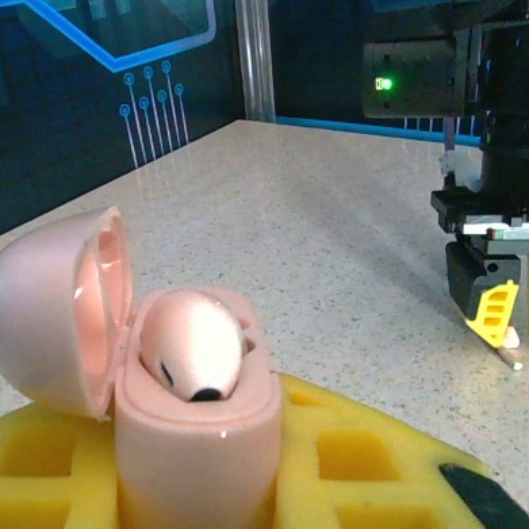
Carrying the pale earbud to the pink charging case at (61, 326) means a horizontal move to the left in the frame.
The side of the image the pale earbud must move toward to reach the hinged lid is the left.
